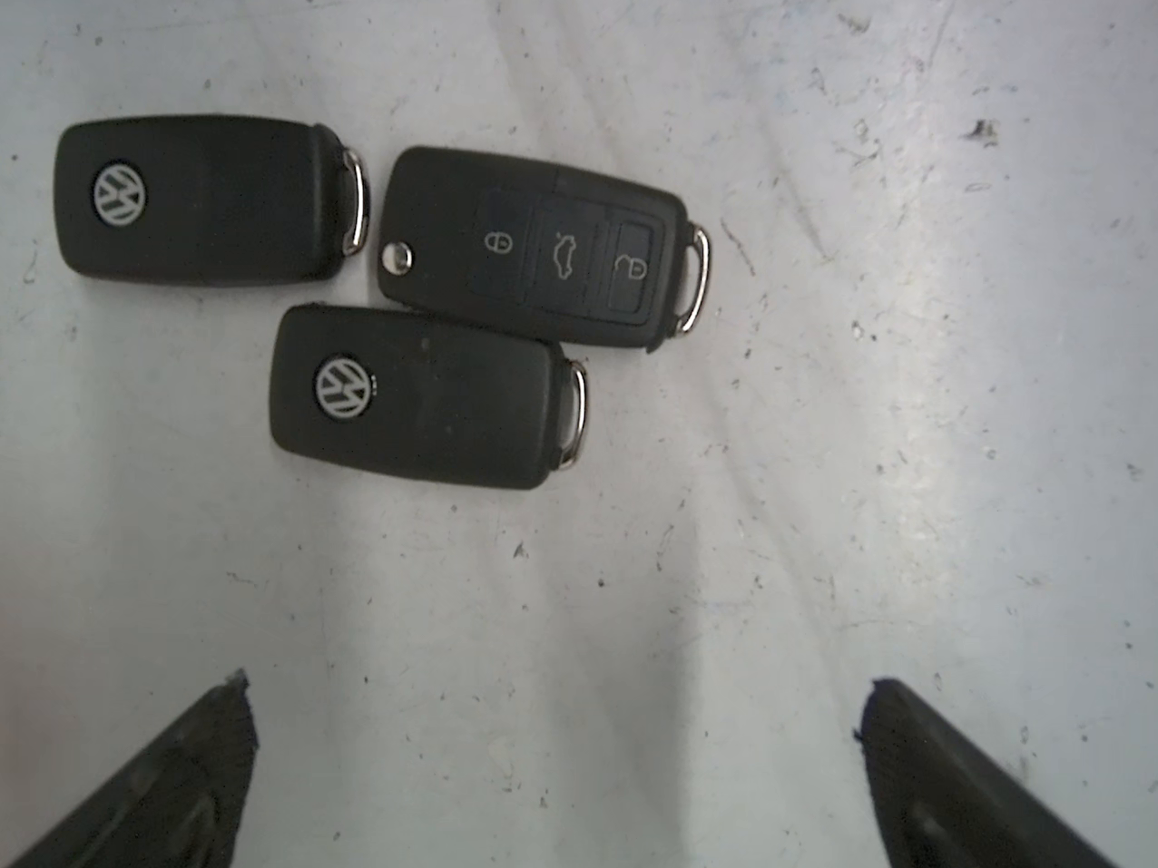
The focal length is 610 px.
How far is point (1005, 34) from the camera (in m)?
0.12
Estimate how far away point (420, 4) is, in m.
0.13
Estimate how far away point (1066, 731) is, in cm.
13.4
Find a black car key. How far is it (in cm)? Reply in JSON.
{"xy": [403, 394], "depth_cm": 12.4}
